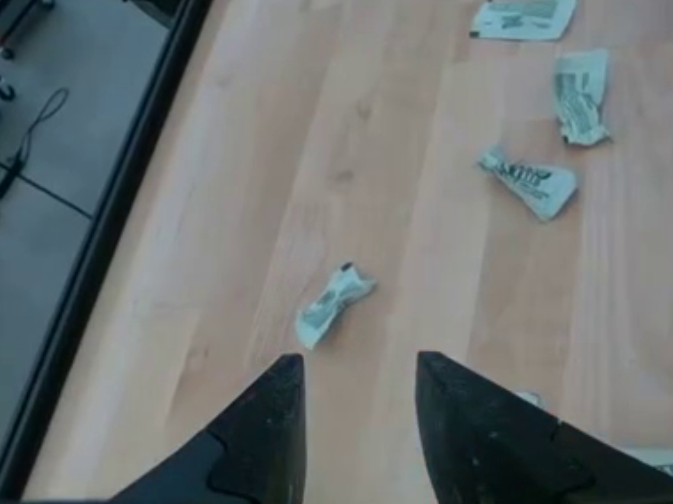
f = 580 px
the spot at <391, 16> distance from lens (m)	0.436
estimated depth of the spot at <247, 235> (m)	0.408
the spot at <546, 485> distance from viewpoint (m)	0.061
estimated depth of the spot at <86, 128> (m)	2.307
distance from camera to the spot at <592, 467> (m)	0.064
depth order the spot at <71, 313> vs the spot at <64, 164> - farther	spot at <64, 164>
Euclidean distance the spot at <391, 16> to the spot at <247, 235> (m)	0.196
